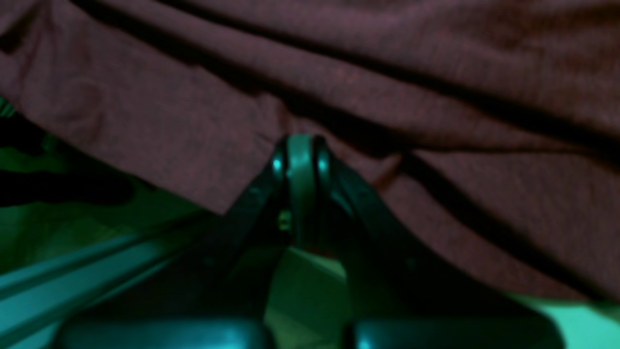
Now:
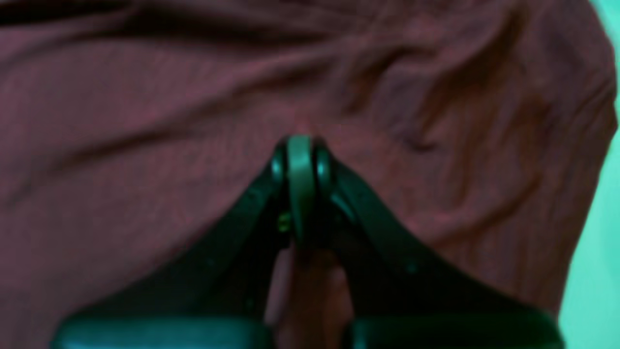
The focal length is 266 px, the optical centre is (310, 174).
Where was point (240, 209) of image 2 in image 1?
on the gripper
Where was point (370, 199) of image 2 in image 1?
on the gripper
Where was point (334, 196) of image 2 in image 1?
on the gripper
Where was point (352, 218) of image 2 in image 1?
on the gripper
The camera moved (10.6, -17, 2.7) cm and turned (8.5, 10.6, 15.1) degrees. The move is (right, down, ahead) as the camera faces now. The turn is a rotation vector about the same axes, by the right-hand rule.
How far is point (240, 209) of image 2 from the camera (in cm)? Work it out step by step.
Same point in image 1: it moves with the camera, so can't triangulate
Depth by eye ≈ 7.6 cm
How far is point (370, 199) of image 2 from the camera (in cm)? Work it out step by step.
Same point in image 1: it moves with the camera, so can't triangulate
Depth by eye ≈ 7.9 cm
